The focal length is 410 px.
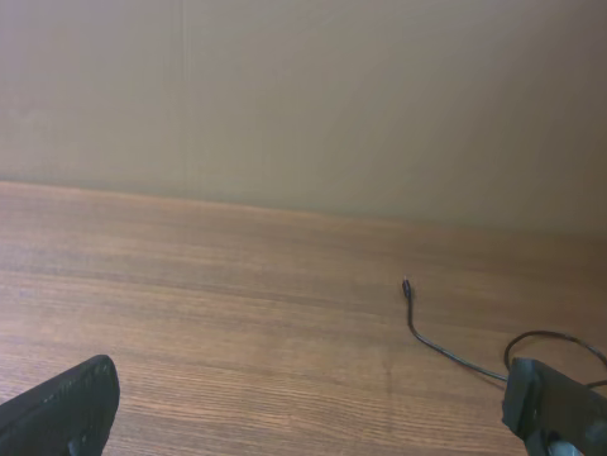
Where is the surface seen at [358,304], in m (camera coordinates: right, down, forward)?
(0.058, 0.081, 0.431)

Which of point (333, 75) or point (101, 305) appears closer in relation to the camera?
point (101, 305)

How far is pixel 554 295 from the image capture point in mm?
469

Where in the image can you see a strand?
[449,352]

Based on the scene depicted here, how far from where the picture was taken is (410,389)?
332 mm

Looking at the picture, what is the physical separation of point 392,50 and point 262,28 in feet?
0.578

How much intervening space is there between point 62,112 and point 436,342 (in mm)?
604

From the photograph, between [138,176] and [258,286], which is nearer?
[258,286]

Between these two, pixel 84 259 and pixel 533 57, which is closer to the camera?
pixel 84 259

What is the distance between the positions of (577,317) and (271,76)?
482mm

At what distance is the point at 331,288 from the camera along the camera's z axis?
0.454 m

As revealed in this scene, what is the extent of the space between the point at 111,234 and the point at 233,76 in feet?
0.878

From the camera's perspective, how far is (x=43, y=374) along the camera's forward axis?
32.2 centimetres

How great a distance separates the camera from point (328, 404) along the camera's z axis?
313 millimetres

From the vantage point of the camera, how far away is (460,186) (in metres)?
0.613

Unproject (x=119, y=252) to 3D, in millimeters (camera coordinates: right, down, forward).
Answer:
(-216, 29, 490)

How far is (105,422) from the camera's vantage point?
0.297ft

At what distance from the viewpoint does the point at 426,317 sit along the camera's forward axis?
418 millimetres
